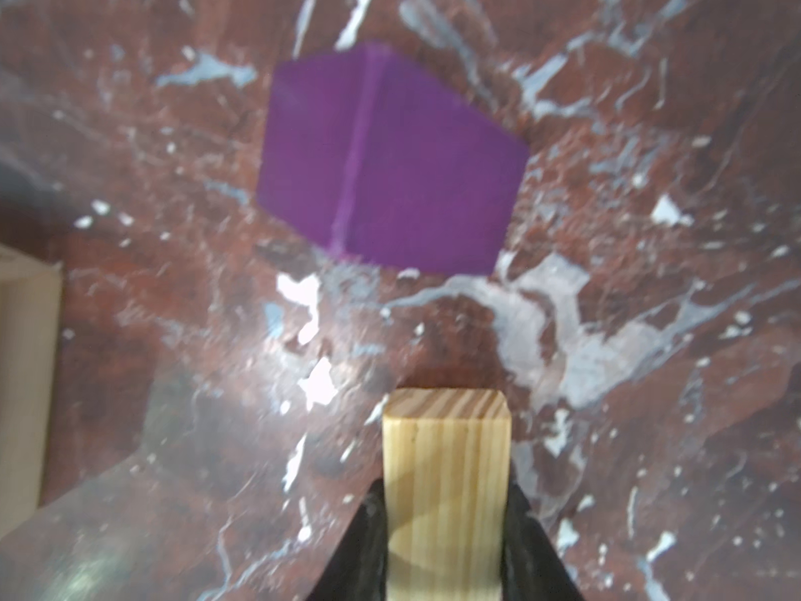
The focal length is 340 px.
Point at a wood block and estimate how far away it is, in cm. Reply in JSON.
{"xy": [447, 430], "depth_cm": 7.8}
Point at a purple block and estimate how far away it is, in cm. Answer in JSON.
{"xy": [393, 172], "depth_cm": 5.4}
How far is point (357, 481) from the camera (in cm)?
9.8
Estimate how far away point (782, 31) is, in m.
0.070
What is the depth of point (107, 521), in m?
0.104
